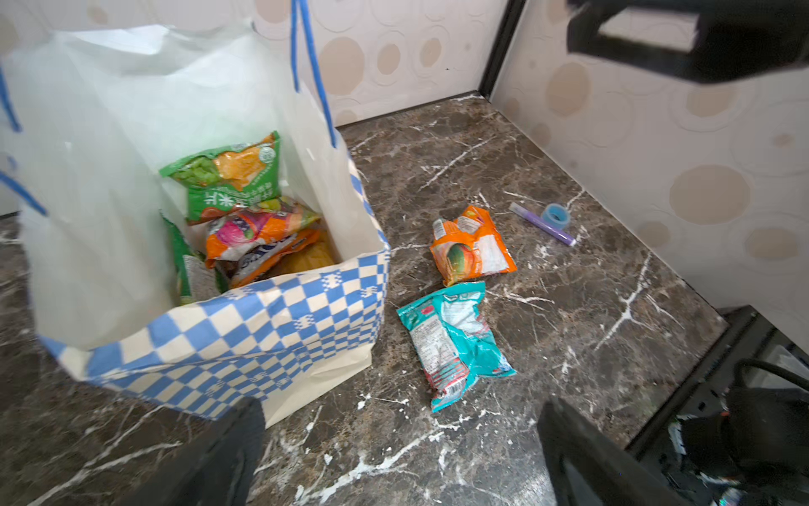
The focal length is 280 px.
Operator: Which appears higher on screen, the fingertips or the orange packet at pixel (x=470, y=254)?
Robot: The orange packet at pixel (x=470, y=254)
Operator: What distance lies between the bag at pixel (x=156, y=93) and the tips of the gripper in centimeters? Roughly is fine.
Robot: 36
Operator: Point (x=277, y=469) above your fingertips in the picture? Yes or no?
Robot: No
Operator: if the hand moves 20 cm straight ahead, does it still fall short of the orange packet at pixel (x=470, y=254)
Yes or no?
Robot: Yes
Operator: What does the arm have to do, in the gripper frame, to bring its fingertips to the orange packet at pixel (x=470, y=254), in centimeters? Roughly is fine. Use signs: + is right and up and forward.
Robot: (11, -11, 32)
